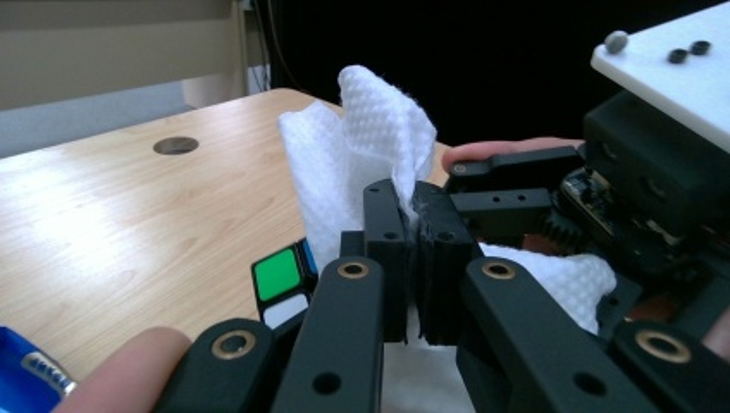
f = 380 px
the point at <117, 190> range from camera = 35.2 centimeters
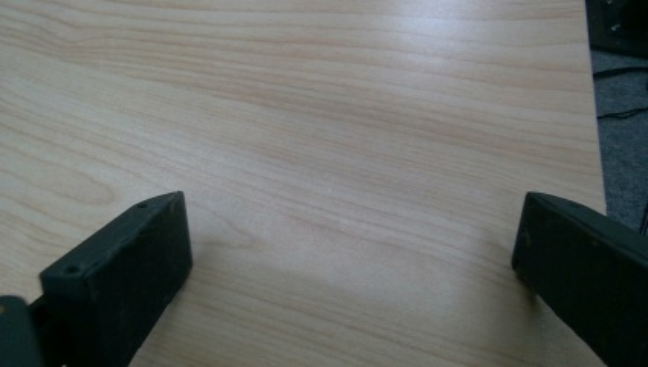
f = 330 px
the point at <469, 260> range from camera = 9.6 centimeters
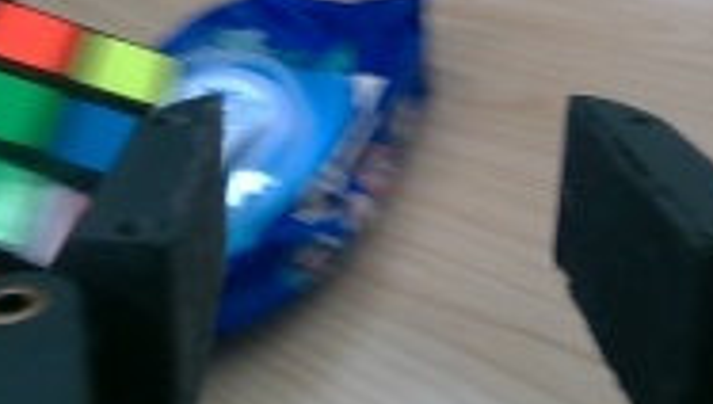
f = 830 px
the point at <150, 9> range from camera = 47.3 centimeters
